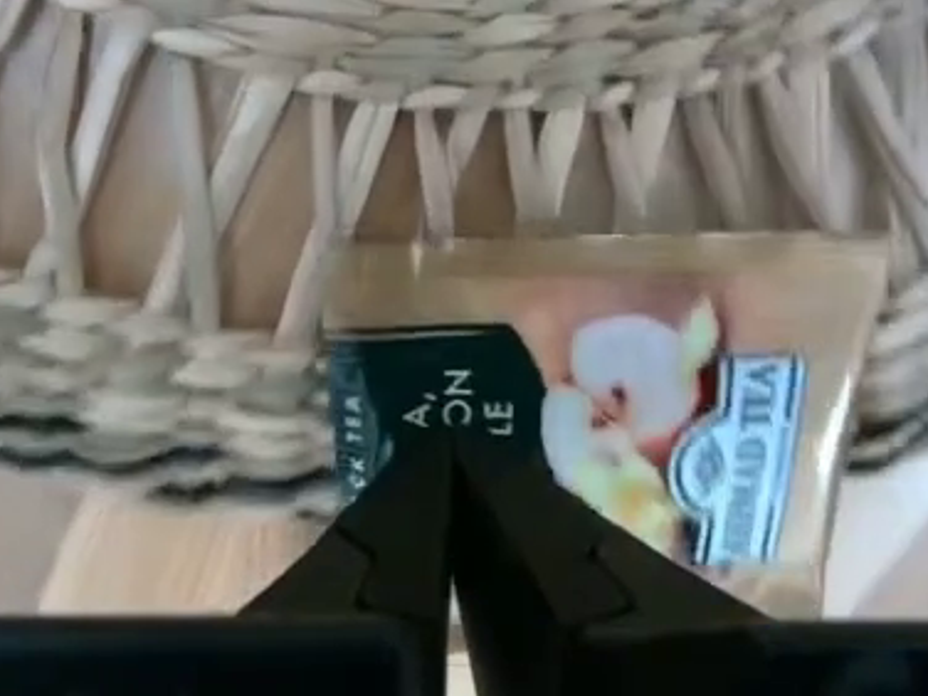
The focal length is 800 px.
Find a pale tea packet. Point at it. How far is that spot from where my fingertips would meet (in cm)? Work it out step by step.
Where the fingertips would meet: at (454, 466), depth ~ 11.0 cm
Pale tea packet: at (652, 354), depth ~ 10.8 cm
Ahead = object depth - fingertip depth = 10.8 - 11.0 = -0.2 cm
Right of the fingertips ~ 2.7 cm
Down from the fingertips ~ -1.5 cm
Total distance = sqrt(ahead**2 + right**2 + down**2) = sqrt((-0.2)**2 + 2.7**2 + (-1.5)**2) = 3.1 cm
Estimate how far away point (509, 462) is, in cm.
9.2
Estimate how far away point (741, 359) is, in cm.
10.9
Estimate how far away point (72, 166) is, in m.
0.102
